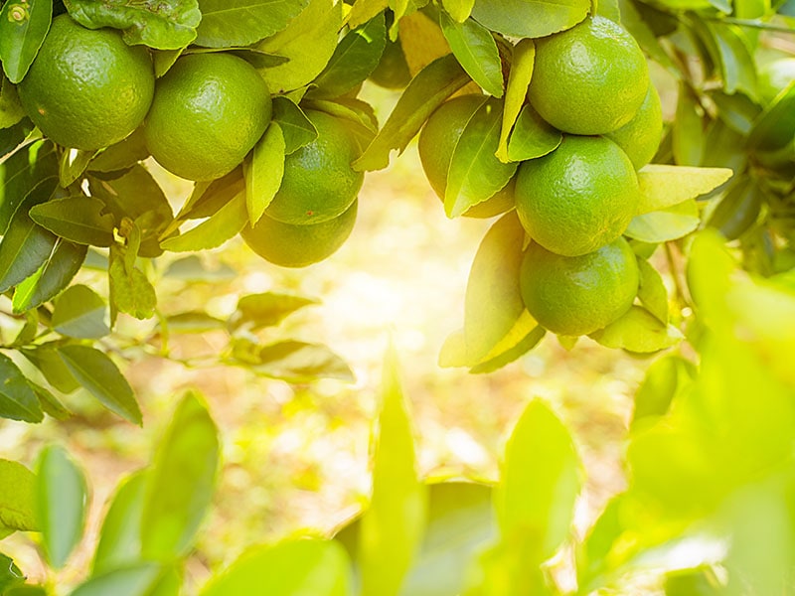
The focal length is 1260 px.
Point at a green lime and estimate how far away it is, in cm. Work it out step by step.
Location: (86, 85)
Endpoints: (23, 78), (152, 94)
Size in the image = sqrt((152 - 23)**2 + (94 - 78)**2) = 130 px
Actual size ~ 5.8 cm
Distance = focal length * actual size / size in the image = 1260 * 5.8 / 130 = 56.2 cm
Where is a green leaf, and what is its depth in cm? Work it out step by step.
Location: (181, 482)
Endpoints: (161, 559), (199, 396)
Size in the image = sqrt((199 - 161)**2 + (559 - 396)**2) = 167 px
Actual size ~ 5.9 cm
Distance = focal length * actual size / size in the image = 1260 * 5.9 / 167 = 44.5 cm
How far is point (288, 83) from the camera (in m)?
0.596
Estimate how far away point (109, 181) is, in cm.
65.3
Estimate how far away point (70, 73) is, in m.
0.554
